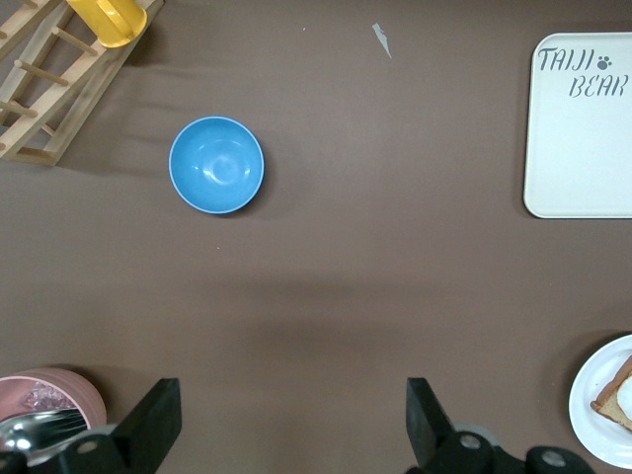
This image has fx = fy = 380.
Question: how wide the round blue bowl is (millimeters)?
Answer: 133

